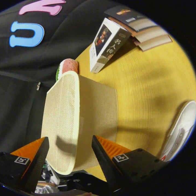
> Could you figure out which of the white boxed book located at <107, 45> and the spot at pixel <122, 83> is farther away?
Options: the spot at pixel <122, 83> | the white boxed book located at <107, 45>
the spot at pixel <122, 83>
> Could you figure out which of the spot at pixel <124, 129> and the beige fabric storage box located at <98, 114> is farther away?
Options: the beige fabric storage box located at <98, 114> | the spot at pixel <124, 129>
the spot at pixel <124, 129>
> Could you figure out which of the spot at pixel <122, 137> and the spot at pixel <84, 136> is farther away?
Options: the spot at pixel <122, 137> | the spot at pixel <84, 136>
the spot at pixel <122, 137>
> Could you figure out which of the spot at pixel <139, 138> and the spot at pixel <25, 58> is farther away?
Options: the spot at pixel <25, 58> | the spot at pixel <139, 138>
the spot at pixel <25, 58>
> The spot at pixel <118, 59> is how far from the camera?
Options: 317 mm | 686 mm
317 mm
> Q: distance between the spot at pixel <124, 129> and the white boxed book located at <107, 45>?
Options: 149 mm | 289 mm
289 mm
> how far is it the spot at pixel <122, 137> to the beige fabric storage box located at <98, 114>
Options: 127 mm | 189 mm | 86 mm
127 mm
